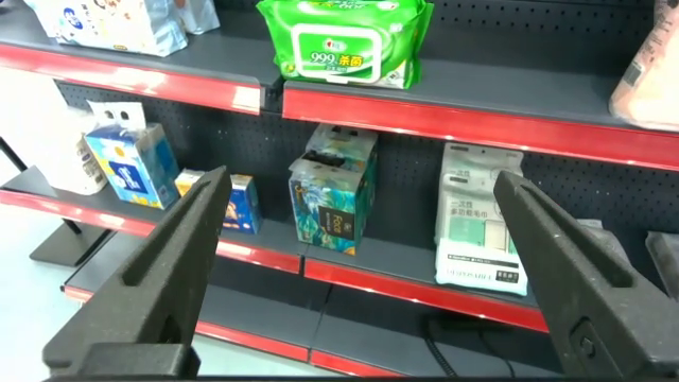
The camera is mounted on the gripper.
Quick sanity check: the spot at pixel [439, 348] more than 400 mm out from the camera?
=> yes
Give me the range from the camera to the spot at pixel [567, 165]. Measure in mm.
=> It's roughly 748 mm from the lens.
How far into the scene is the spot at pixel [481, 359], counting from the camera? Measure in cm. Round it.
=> Around 93 cm.
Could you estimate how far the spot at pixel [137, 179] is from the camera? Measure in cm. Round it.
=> Close to 77 cm.
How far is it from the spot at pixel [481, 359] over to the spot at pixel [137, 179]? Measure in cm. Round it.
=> I'd say 96 cm.
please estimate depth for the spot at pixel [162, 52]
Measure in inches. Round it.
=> About 21 in from the camera.
